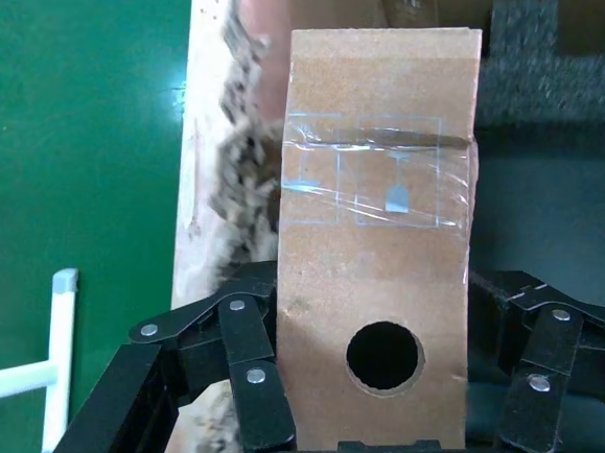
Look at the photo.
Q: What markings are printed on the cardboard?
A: It has light blue rectangular outlines with small blue symbols inside them.
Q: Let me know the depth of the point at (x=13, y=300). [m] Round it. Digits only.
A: 0.46
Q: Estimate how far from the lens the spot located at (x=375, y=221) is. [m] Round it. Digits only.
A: 0.13
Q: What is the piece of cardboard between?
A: The cardboard is between the two black gripper fingers.
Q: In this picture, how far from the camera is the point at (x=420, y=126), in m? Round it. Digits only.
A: 0.13
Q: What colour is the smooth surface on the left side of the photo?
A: The smooth surface on the left is green.
